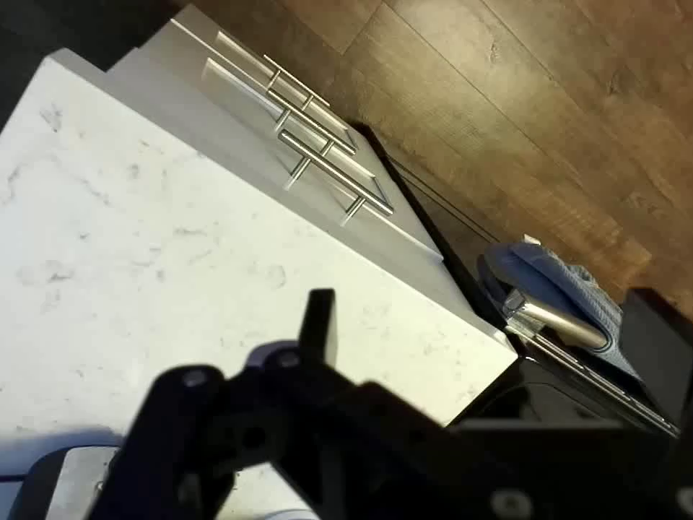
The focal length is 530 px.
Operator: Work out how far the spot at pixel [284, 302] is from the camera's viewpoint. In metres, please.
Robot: 0.47
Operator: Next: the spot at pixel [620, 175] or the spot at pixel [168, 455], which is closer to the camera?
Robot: spot at pixel [168, 455]
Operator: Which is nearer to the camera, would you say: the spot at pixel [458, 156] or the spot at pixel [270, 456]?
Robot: spot at pixel [270, 456]
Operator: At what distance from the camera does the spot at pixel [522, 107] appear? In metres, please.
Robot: 1.33
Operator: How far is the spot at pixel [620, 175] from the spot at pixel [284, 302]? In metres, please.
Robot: 1.33
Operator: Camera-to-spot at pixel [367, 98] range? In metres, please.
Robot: 1.26
